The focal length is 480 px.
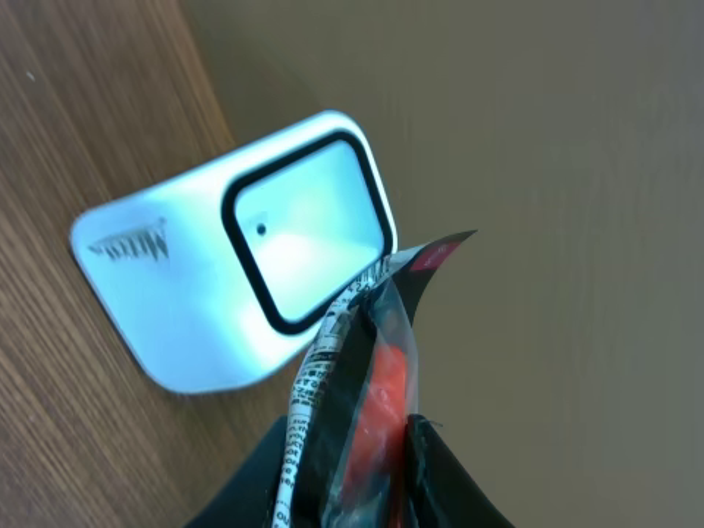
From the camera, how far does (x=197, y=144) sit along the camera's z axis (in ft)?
0.865

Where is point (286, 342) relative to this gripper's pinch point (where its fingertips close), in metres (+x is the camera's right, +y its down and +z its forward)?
(-0.028, -0.001, 0.111)

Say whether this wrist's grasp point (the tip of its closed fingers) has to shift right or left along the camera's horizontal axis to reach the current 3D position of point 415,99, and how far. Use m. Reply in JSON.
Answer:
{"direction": "right", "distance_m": 0.035}

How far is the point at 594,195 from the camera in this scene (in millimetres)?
244

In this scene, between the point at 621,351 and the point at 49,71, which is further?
the point at 621,351

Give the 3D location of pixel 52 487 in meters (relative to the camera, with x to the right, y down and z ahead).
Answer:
(-0.113, 0.084, 0.177)

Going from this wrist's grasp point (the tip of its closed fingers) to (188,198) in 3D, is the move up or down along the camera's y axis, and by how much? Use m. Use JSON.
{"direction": "up", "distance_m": 0.059}

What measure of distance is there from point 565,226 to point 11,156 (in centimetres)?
25.8

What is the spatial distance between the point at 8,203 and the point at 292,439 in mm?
164

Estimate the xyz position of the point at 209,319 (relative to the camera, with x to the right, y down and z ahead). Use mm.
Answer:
(-56, 22, 187)

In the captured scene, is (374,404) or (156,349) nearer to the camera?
(374,404)

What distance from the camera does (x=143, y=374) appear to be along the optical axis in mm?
216

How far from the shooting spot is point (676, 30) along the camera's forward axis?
7.90 inches

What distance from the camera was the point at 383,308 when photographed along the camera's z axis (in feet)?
0.325

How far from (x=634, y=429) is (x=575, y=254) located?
0.416 feet

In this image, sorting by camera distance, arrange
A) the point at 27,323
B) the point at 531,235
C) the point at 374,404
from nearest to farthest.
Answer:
1. the point at 374,404
2. the point at 27,323
3. the point at 531,235

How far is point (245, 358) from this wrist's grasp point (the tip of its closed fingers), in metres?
0.109

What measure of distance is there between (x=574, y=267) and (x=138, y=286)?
8.77 inches

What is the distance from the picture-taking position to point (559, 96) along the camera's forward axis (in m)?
0.229

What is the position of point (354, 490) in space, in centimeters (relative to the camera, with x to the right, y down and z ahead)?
(0.0, 3.6, 7.5)

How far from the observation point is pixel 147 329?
0.199 metres

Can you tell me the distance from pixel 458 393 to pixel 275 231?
0.204 m

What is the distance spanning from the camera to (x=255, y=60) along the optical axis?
0.921ft

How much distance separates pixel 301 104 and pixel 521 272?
0.536 feet

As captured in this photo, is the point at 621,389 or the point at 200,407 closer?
the point at 200,407

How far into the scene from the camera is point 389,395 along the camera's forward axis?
0.287ft

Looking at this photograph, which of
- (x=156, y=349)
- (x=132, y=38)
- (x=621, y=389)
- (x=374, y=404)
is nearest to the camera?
(x=374, y=404)
